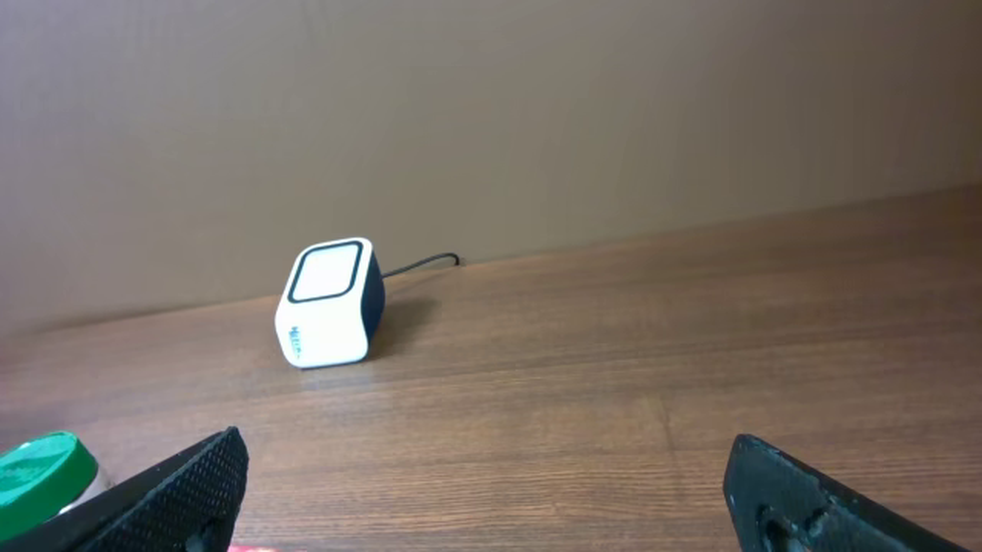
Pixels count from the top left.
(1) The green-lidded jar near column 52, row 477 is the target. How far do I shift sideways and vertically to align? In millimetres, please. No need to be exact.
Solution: left: 255 mm, down: 157 mm
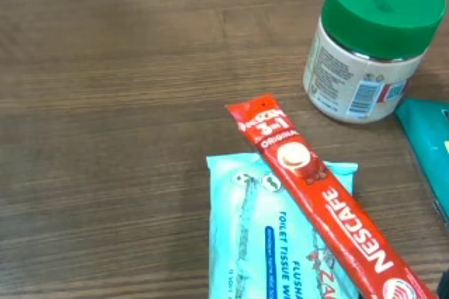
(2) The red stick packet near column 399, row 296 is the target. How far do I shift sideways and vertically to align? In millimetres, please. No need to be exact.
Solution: right: 85 mm, down: 82 mm
